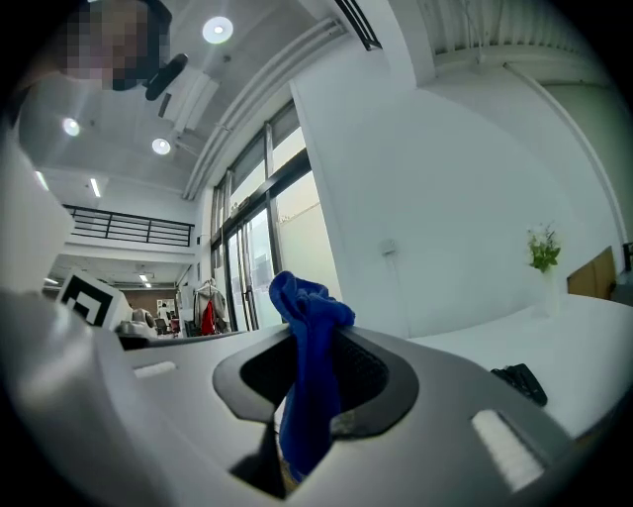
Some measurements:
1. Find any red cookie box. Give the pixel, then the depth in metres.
I can't find the red cookie box in this picture.
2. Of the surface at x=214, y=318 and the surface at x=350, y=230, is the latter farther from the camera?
No.
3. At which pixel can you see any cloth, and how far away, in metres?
x=309, y=366, 0.09 m
